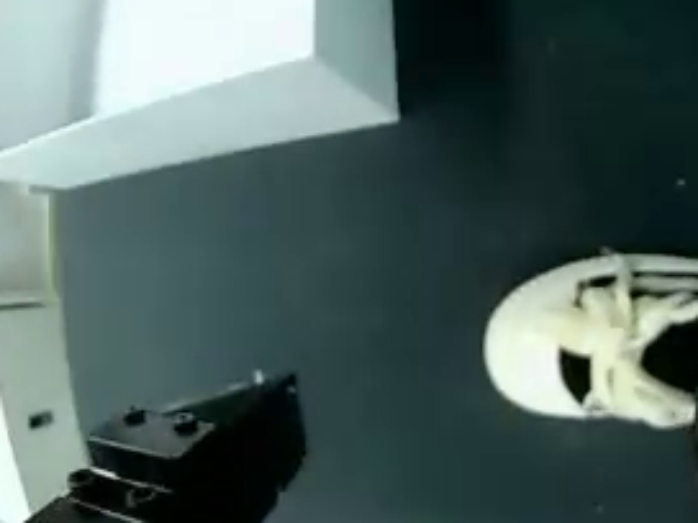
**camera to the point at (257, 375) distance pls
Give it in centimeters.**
42.1 centimeters

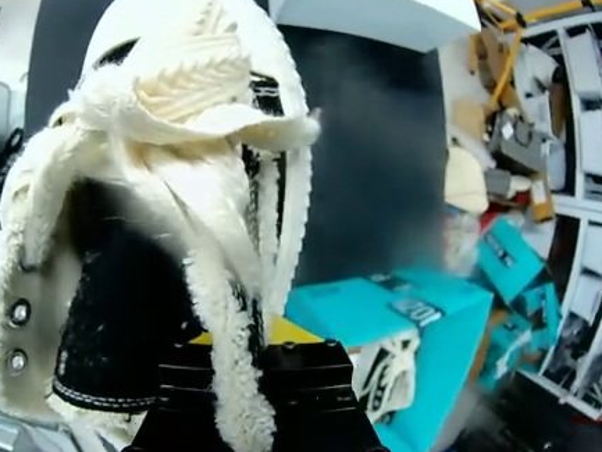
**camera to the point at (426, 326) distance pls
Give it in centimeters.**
50.1 centimeters

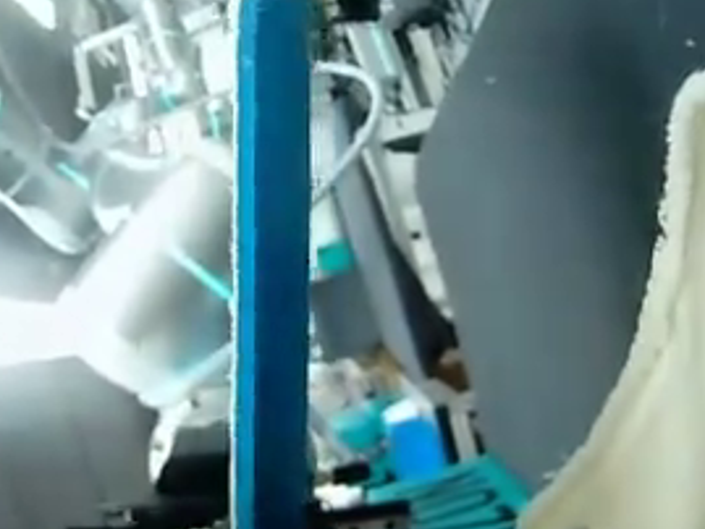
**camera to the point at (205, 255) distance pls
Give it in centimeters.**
34.0 centimeters

